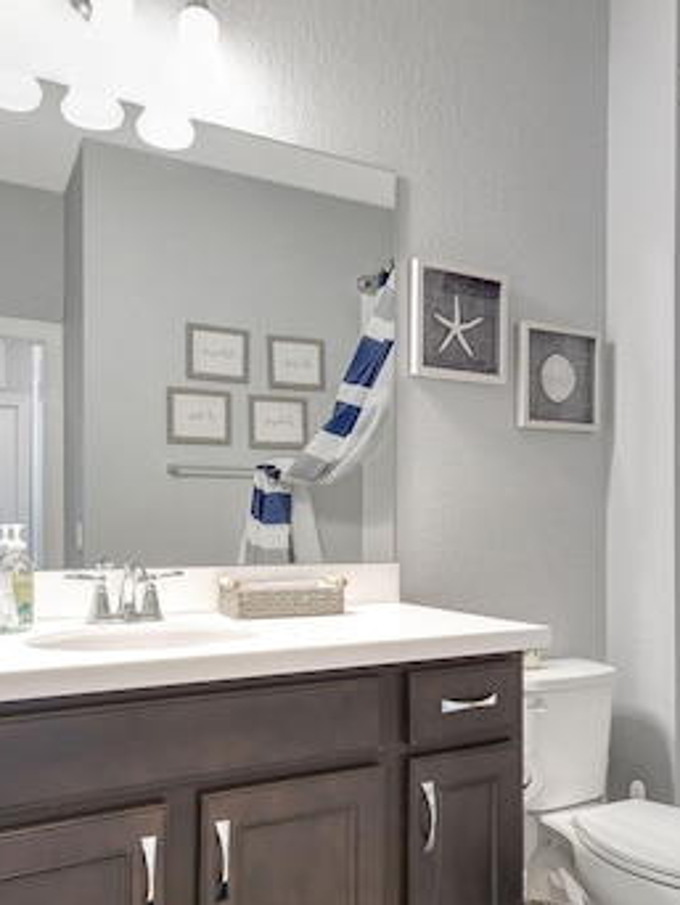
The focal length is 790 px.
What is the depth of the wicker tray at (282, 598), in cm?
171.9
